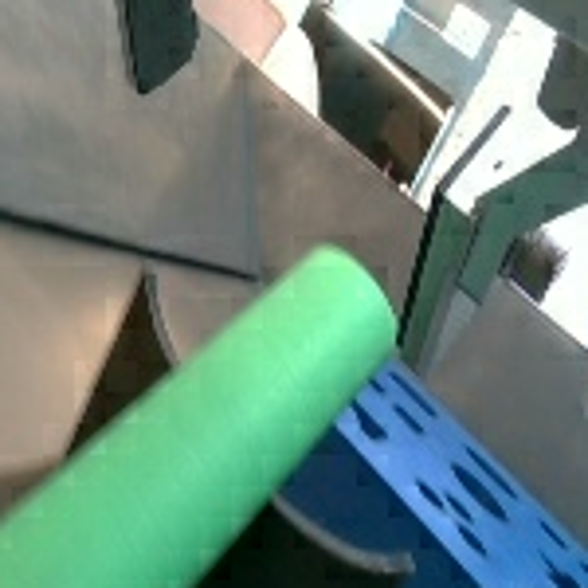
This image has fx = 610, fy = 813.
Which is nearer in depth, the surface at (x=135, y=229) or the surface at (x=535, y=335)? The surface at (x=135, y=229)
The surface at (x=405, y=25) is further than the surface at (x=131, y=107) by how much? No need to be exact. 3.49 m
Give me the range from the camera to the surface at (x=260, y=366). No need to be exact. 0.19 m
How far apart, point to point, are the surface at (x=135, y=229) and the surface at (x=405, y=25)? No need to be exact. 3.82 m
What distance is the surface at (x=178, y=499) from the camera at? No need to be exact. 0.16 m
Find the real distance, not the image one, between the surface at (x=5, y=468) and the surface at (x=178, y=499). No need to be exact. 0.10 m
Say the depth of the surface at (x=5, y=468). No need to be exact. 0.22 m
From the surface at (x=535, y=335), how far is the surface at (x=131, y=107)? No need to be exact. 0.40 m
